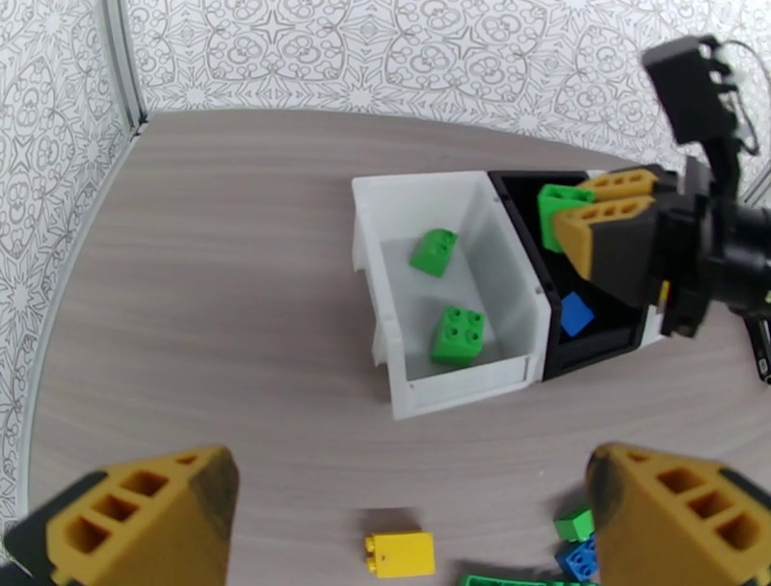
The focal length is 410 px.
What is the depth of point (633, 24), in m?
0.381
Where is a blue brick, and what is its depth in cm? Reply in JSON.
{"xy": [576, 316], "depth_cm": 33.2}
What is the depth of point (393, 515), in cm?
25.7
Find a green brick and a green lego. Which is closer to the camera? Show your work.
Green brick: at (576, 525), depth: about 23.7 cm
Green lego: at (432, 254), depth: about 35.2 cm
Comparison: 23.7 < 35.2
Closer to the camera: green brick
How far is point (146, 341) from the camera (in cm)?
29.2
